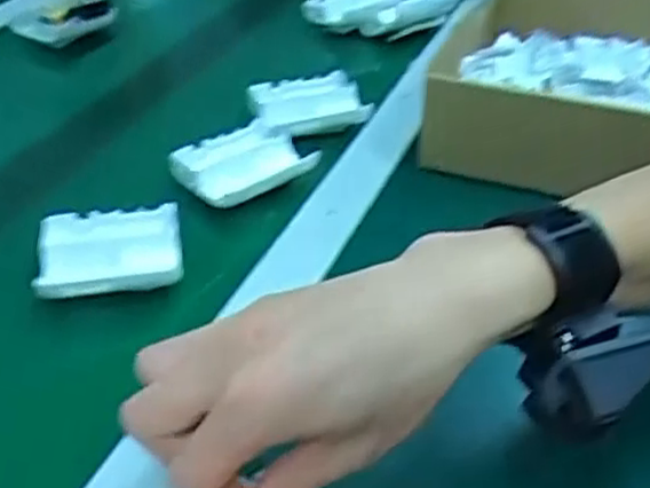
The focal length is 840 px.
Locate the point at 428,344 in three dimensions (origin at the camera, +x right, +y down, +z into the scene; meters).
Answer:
(0.037, 0.036, 0.302)

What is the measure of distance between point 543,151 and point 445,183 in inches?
2.70

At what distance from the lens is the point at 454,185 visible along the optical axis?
57.2 centimetres

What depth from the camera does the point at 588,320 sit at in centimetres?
34.6

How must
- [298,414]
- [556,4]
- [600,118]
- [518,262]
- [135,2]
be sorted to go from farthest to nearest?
1. [135,2]
2. [556,4]
3. [600,118]
4. [518,262]
5. [298,414]

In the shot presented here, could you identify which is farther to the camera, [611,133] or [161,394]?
[611,133]

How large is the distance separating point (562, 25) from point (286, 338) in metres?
0.53

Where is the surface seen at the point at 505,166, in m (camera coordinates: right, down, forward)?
(0.118, -0.051, 0.555)

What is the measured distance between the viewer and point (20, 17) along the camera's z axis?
743 millimetres

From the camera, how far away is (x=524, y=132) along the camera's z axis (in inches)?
21.06

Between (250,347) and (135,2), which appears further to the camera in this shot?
(135,2)

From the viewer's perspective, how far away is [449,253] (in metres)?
0.33

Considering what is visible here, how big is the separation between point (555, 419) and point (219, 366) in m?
0.13

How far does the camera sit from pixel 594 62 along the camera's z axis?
26.28 inches

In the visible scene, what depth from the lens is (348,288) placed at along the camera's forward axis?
0.33 m

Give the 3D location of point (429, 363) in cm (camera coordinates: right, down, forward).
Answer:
(3.8, 4.3, 30.3)

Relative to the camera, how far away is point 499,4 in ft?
2.34

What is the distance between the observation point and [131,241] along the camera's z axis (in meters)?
0.49

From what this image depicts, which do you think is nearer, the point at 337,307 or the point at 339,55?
the point at 337,307

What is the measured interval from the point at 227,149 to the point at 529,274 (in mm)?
301

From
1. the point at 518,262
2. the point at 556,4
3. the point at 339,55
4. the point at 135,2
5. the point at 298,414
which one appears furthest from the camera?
the point at 135,2

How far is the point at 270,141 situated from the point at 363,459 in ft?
1.04

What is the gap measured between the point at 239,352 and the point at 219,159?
0.28 metres
